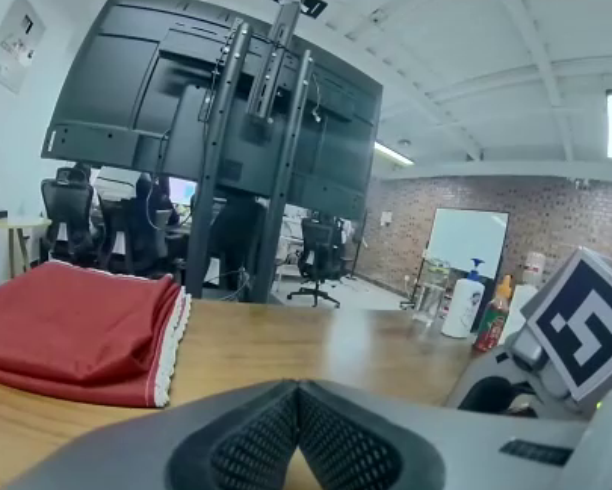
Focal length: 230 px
Which object lies further away from the lens, pixel x=437, y=158 or pixel x=423, y=393? That's pixel x=437, y=158.
What's the depth of pixel x=417, y=179 in this frame? Around 4.70 m.
Is pixel x=467, y=182 or is pixel x=337, y=50 the farther one from the camera? My answer is pixel x=467, y=182.
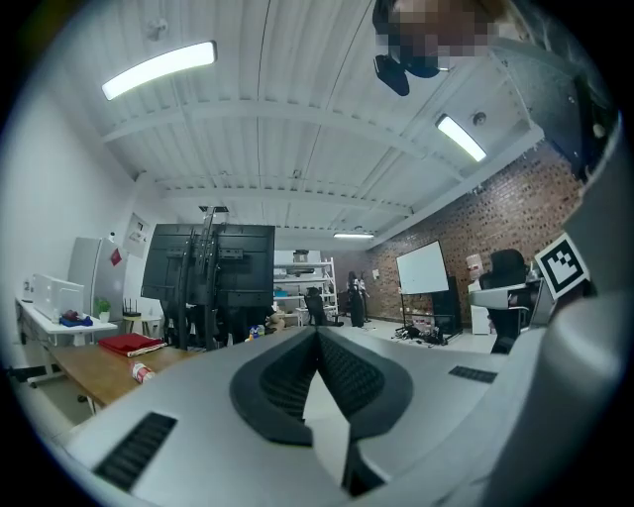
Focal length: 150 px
Which object lies further away from the lens, pixel x=433, y=260 or pixel x=202, y=265? That's pixel x=433, y=260.
What's the depth of pixel x=223, y=297 in this frame? Around 1.03 m.
Is pixel x=344, y=225 or is pixel x=421, y=181 the farther one from the camera? My answer is pixel x=344, y=225.
